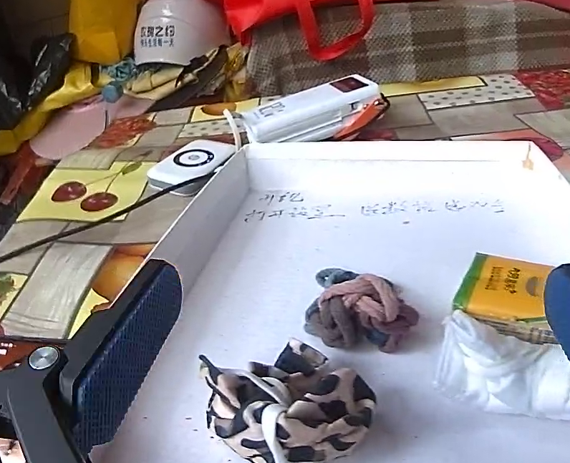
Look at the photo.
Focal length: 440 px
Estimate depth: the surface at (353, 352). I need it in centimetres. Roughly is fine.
22 centimetres

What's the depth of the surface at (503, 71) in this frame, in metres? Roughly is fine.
0.69 metres

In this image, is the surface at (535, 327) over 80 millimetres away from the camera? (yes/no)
yes

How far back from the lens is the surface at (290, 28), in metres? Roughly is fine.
0.69 metres

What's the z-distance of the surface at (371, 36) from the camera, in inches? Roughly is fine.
27 inches

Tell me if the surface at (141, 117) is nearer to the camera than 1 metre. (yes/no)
yes

